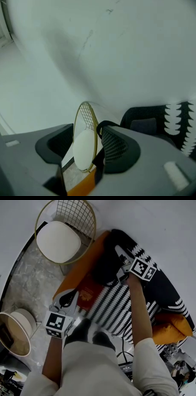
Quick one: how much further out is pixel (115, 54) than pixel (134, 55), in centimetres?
2 cm
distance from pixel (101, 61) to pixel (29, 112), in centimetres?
97 cm
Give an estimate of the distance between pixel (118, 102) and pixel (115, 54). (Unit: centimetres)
18 cm
